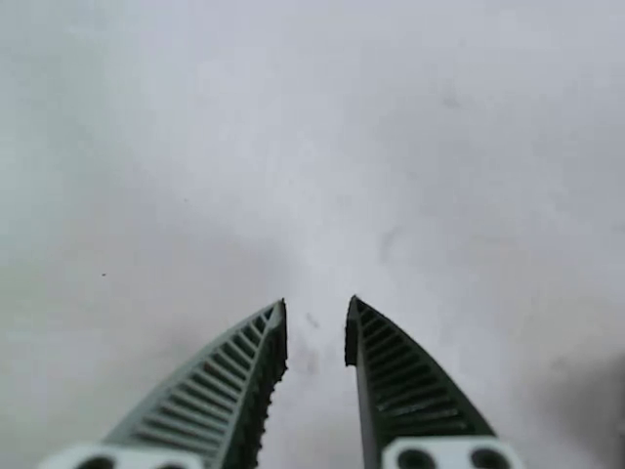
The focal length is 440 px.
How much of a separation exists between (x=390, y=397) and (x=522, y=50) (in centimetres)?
15.3

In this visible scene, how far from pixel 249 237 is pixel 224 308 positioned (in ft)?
0.091

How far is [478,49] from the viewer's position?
0.176 meters

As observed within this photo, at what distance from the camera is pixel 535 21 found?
0.178m

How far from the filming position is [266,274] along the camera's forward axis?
166 millimetres

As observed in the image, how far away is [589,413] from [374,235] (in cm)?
10.4

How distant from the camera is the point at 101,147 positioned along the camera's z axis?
0.548 ft

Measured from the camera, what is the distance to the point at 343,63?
173 millimetres

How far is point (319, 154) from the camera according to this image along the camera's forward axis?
17.0 centimetres

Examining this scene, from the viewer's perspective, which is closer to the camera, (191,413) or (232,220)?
(191,413)

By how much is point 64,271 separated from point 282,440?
100 millimetres

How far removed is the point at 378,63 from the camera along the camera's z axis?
0.174m

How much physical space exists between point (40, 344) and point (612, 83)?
0.790 feet

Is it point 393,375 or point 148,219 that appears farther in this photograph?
point 148,219

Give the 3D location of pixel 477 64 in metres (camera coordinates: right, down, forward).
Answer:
(0.069, -0.064, 0.175)

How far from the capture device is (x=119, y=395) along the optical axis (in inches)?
6.33

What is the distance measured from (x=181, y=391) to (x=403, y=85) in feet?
0.451

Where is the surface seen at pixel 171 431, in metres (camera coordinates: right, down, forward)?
(-0.024, 0.037, 0.082)

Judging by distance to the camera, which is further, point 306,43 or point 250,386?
point 306,43

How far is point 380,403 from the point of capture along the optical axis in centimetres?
8.9

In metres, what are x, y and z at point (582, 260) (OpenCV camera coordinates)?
(0.108, 0.012, 0.172)
